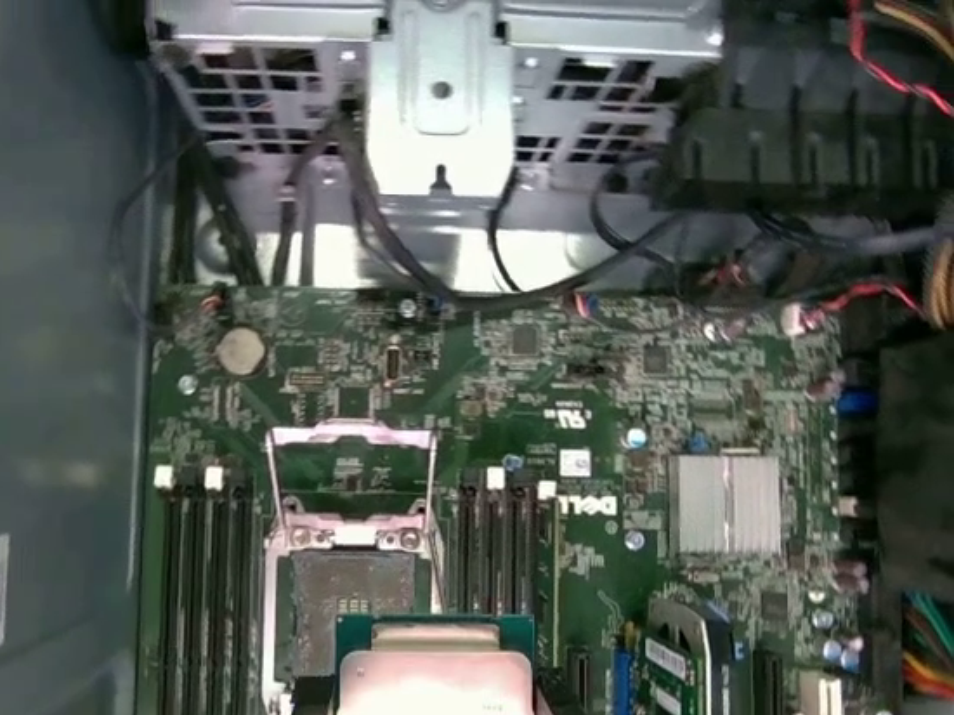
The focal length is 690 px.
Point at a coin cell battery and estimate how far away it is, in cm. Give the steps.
Pixel: (243, 349)
Opposite edges: (228, 332), (255, 372)
Size in pixels = sqrt((255 - 228)^2 + (372 - 332)^2) = 48 px
Real size: about 2.1 cm
Depth = focal length * real size / size in pixels = 690 * 2.1 / 48 = 30.2 cm
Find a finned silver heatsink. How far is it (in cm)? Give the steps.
Pixel: (725, 502)
Opposite edges: (669, 506), (778, 504)
Size in pixels = sqrt((778 - 669)^2 + (506 - 504)^2) = 109 px
Real size: about 4.6 cm
Depth = focal length * real size / size in pixels = 690 * 4.6 / 109 = 29.1 cm
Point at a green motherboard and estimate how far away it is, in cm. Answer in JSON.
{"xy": [540, 363], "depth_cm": 30.2}
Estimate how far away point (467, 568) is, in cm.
29.1
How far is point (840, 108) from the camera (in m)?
0.234
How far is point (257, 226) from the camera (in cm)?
32.1
